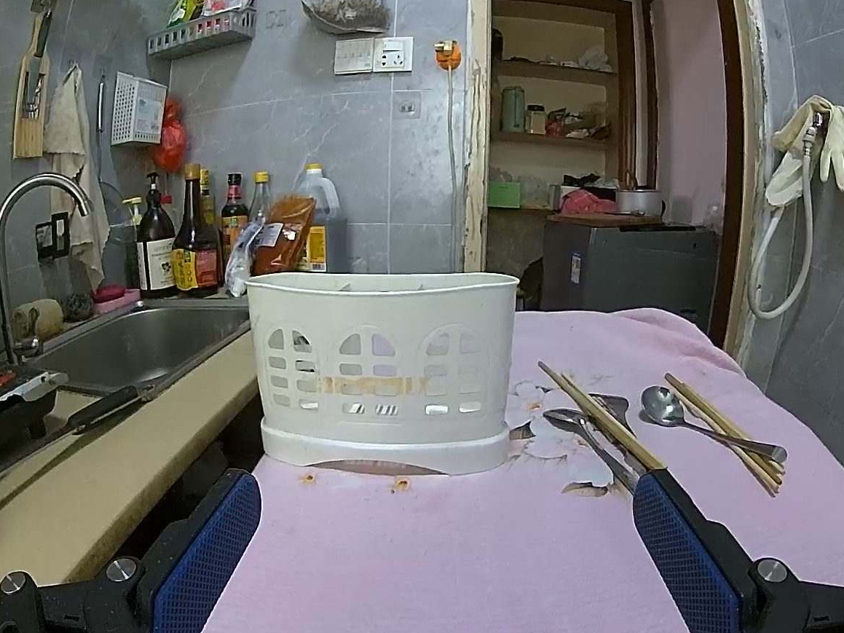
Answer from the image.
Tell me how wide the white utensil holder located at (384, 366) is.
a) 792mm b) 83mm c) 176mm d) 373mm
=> c
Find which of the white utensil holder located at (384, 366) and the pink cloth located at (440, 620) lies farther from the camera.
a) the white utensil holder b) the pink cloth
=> a
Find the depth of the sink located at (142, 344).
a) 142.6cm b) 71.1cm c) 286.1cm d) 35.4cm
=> b
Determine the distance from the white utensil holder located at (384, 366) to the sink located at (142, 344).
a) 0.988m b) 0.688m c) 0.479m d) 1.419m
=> b
